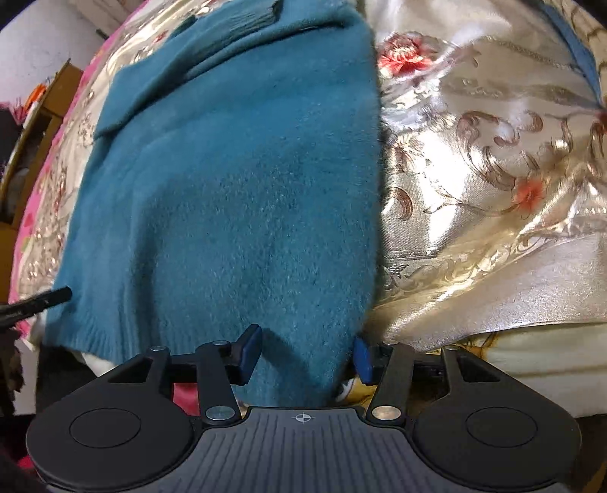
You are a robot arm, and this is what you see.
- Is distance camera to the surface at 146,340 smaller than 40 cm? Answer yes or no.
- Yes.
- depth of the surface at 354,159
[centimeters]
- 13.8 cm.
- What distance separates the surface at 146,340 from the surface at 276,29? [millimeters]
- 298 mm.
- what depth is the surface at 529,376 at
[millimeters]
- 92 mm.
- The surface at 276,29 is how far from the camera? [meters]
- 0.203 m.
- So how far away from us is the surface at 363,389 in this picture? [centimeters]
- 12.4 cm.
